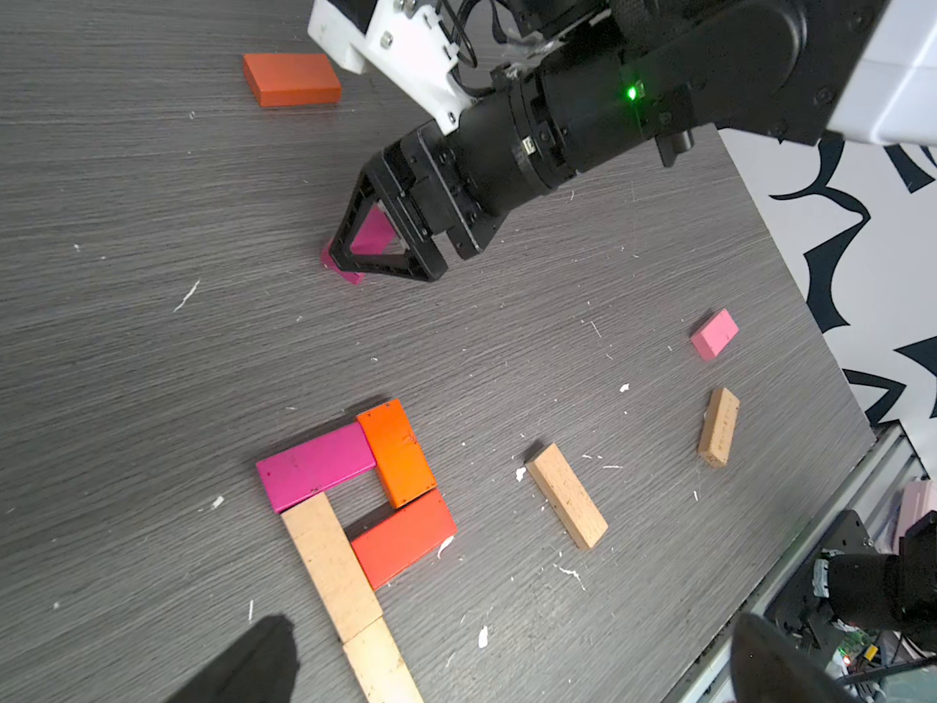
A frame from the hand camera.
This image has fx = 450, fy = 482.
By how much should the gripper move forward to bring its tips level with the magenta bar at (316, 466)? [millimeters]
Approx. 153 millimeters
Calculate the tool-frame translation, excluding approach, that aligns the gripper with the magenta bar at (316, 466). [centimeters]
Left: 10.8 centimeters and down: 6.9 centimeters
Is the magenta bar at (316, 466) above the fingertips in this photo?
Yes
